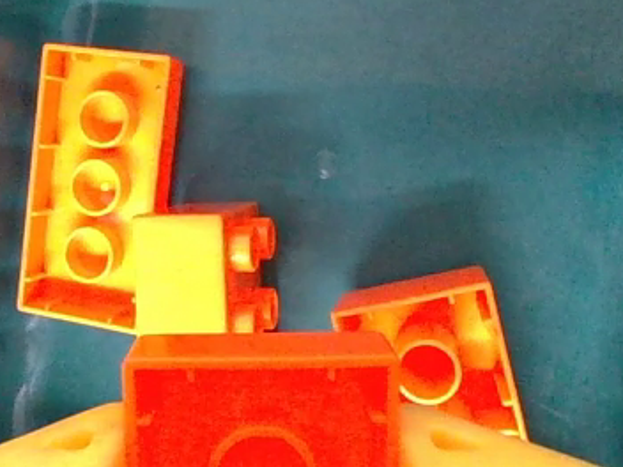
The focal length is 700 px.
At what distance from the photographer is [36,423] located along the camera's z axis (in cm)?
18.0

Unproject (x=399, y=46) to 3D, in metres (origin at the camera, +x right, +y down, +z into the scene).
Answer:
(0.020, -0.042, 0.157)

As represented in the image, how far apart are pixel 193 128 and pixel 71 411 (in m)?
0.080

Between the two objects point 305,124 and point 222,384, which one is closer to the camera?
point 222,384

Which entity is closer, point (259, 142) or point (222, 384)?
point (222, 384)

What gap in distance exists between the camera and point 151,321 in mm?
140

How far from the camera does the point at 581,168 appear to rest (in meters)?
0.153

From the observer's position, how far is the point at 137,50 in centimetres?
16.5

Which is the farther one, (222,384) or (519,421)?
(519,421)

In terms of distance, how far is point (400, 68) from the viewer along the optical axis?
157 millimetres

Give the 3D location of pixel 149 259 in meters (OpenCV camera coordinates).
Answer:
(-0.033, 0.005, 0.138)

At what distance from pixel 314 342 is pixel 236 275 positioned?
2.37 inches

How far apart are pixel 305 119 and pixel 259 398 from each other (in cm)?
9.2

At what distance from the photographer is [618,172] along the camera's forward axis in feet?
0.499

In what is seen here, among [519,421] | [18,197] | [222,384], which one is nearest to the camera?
[222,384]

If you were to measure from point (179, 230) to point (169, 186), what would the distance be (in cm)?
3.3

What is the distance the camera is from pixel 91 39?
16.6 cm

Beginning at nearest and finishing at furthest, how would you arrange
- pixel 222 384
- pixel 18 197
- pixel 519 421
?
pixel 222 384 → pixel 519 421 → pixel 18 197

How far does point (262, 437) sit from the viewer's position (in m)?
0.083

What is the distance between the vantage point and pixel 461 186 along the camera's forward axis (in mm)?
158

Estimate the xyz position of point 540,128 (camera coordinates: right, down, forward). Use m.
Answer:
(0.050, -0.023, 0.154)

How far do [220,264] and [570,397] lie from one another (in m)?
0.083

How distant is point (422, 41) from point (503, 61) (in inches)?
0.71
